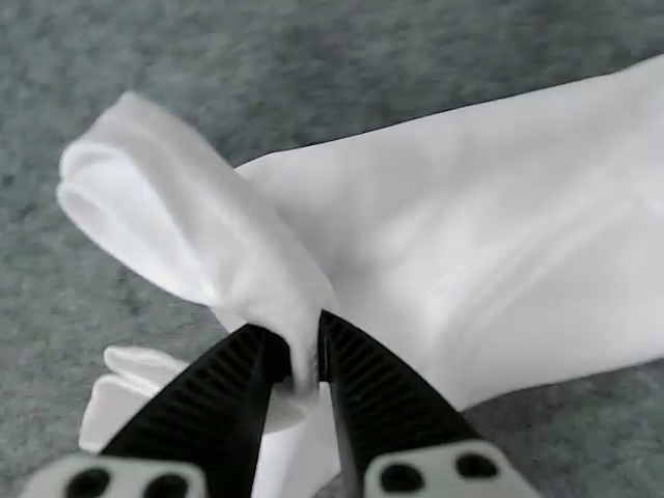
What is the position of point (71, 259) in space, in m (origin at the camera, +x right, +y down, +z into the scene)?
(-0.107, 0.007, 0.204)

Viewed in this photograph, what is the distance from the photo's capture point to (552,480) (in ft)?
0.76

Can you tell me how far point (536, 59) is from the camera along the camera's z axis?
0.19 metres

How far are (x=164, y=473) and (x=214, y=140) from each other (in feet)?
0.48

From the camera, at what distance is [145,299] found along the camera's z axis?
0.684 feet

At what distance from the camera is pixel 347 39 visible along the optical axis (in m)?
0.19

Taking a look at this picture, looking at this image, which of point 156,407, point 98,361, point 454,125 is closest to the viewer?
point 156,407

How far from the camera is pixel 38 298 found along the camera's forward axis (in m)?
0.21

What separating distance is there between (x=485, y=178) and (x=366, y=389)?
4.54 inches

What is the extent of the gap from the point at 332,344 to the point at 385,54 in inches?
5.01

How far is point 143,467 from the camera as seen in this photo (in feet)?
0.24

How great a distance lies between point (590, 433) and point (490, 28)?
18.9 centimetres

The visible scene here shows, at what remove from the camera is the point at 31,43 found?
0.19 m

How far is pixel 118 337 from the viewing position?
0.21 m

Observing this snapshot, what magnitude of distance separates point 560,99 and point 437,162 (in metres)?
0.05

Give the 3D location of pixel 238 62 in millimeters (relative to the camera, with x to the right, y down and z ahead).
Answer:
(-32, -72, 189)

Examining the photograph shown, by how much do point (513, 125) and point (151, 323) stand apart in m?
0.17

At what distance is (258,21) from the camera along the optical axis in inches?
7.30

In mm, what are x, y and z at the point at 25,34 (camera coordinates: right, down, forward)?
(-115, -82, 185)

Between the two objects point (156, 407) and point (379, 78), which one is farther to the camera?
point (379, 78)

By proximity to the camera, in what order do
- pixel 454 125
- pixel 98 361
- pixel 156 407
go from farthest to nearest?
pixel 98 361
pixel 454 125
pixel 156 407

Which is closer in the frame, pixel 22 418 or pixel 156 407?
pixel 156 407
